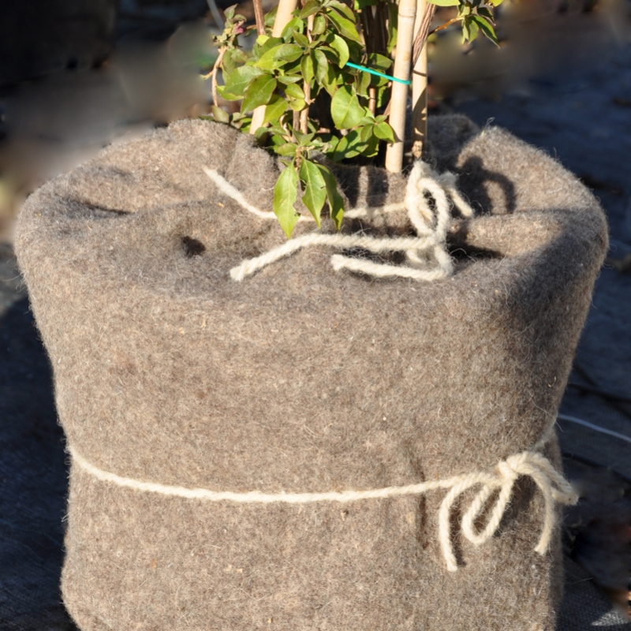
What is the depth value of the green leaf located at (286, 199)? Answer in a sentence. The green leaf located at (286, 199) sits 88.3 cm from the camera.
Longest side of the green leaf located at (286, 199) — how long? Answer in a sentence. Measured along its longest side, the green leaf located at (286, 199) is about 5.3 cm.
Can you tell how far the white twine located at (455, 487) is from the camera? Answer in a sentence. In camera coordinates, the white twine located at (455, 487) has a depth of 88.1 cm.
